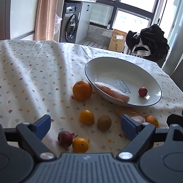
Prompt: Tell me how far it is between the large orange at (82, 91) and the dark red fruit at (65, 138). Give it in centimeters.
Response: 11.0 cm

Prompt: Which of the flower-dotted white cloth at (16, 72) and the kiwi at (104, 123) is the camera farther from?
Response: The flower-dotted white cloth

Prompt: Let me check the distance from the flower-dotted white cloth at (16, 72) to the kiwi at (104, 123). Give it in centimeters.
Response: 23.4 cm

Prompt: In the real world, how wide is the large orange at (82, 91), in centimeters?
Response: 4.1 cm

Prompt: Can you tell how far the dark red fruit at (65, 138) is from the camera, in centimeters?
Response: 18.3 cm

